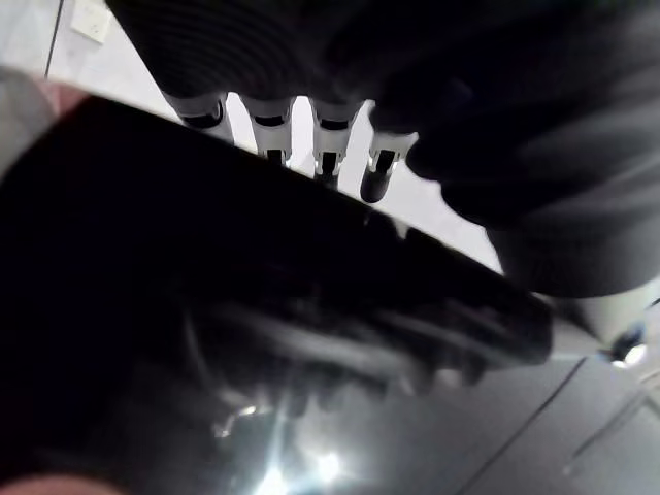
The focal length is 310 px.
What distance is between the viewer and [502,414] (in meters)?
0.078

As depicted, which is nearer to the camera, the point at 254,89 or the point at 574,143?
the point at 574,143

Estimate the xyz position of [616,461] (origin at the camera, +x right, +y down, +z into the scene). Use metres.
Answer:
(0.080, 0.059, 0.089)

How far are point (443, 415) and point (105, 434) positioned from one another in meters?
0.081

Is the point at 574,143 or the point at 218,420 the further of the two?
the point at 218,420

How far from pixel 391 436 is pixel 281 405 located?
0.029 m

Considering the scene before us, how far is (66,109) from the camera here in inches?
4.38

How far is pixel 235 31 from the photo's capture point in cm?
7.5

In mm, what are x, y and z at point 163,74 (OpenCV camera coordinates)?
(-54, -56, 97)

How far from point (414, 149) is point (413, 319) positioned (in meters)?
0.040

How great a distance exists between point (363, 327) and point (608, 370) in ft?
0.199

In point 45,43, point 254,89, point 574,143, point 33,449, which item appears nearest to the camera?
point 574,143

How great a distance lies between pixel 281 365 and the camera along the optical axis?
8.1 centimetres

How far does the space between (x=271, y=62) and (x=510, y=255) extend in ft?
0.250

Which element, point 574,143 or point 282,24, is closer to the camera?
point 574,143

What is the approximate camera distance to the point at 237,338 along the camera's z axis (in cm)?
8.1

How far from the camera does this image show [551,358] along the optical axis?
7.8 cm

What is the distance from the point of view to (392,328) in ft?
0.253

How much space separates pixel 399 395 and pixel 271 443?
0.035 m

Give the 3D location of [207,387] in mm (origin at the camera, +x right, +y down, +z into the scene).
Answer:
(-34, 34, 81)

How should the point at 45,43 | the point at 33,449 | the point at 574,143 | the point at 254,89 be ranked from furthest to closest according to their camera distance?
1. the point at 45,43
2. the point at 254,89
3. the point at 33,449
4. the point at 574,143

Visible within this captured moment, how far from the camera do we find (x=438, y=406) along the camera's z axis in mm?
77

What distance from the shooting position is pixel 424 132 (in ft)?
0.212
